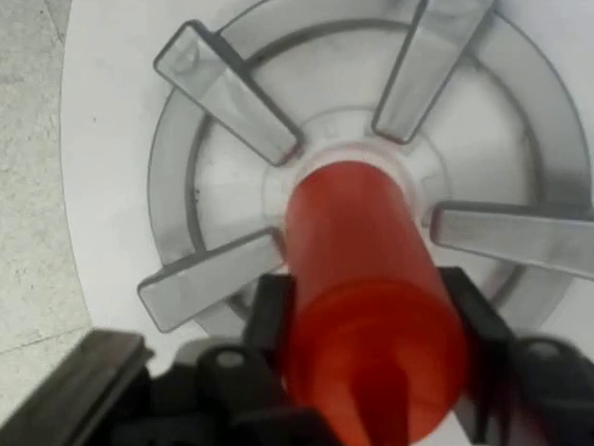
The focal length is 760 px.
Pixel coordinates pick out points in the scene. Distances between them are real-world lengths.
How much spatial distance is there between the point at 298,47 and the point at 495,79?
0.057 meters

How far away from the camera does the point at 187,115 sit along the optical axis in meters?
0.238

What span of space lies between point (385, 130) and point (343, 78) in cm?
2.2

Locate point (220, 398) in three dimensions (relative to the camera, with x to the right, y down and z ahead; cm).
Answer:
(-1.2, 2.6, 11.2)

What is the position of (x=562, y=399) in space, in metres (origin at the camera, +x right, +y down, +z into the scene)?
(0.037, 0.025, 0.111)

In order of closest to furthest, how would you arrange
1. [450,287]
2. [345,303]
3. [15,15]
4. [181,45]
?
[345,303] → [450,287] → [181,45] → [15,15]

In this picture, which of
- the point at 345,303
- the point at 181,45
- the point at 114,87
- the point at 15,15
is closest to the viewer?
the point at 345,303

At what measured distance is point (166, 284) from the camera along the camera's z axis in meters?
0.235

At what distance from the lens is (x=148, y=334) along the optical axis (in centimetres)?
26.5

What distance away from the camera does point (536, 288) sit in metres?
0.229

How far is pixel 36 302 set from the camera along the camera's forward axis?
0.793 metres

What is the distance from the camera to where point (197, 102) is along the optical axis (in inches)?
8.63

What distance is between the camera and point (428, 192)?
0.750 ft

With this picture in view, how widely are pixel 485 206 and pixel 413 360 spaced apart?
0.091 metres

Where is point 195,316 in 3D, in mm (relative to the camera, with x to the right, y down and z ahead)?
(-32, 29, 236)

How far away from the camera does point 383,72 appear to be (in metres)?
0.224

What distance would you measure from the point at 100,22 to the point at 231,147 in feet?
0.199

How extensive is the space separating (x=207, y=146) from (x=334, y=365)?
0.420 feet

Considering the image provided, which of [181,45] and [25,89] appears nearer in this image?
[181,45]

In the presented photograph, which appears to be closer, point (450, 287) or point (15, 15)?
point (450, 287)

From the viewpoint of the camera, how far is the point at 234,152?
24.4cm

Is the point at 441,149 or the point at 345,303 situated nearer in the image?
the point at 345,303
